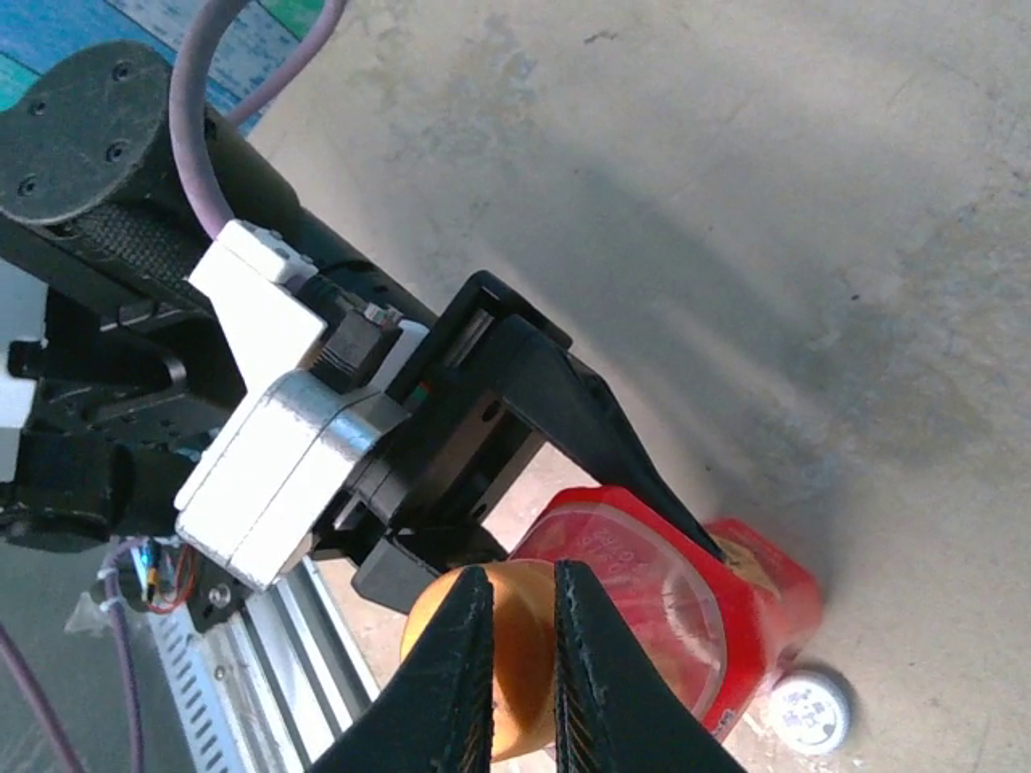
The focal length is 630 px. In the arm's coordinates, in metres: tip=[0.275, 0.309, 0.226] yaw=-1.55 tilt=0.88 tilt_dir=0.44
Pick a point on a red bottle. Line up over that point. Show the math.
Red bottle: at (717, 627)
Where the gripper would land: (532, 597)
Error right in the picture ≈ 0.019 m
Error up in the picture ≈ -0.007 m
Picture right, in the arm's axes = (cos(yaw), sin(yaw)) = (cos(-1.55), sin(-1.55)) = (0.021, -1.000)
Picture up, in the arm's axes = (-sin(yaw), cos(yaw)) = (1.000, 0.021)
Move = error right × picture right + error up × picture up = 0.019 × (0.021, -1.000) + (-0.007) × (1.000, 0.021) = (-0.007, -0.019) m
Target = tip + move = (0.275, 0.309) + (-0.007, -0.019) = (0.268, 0.290) m
Length of the move = √((-0.007)² + (-0.019)²) = 0.02025 m
Lined up to begin with (within 0.02 m)? 0.02025 ≥ 0.02, so no
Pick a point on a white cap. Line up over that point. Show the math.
White cap: at (811, 715)
Where the gripper would land: (532, 597)
Error right in the picture ≈ 0.021 m
Error up in the picture ≈ -0.050 m
Picture right, in the arm's axes = (cos(yaw), sin(yaw)) = (cos(-1.55), sin(-1.55)) = (0.021, -1.000)
Picture up, in the arm's axes = (-sin(yaw), cos(yaw)) = (1.000, 0.021)
Move = error right × picture right + error up × picture up = 0.021 × (0.021, -1.000) + (-0.050) × (1.000, 0.021) = (-0.050, -0.022) m
Target = tip + move = (0.275, 0.309) + (-0.050, -0.022) = (0.225, 0.287) m
Length of the move = √((-0.050)² + (-0.022)²) = 0.055 m
Lined up to begin with (within 0.02 m)? 0.055 ≥ 0.02, so no
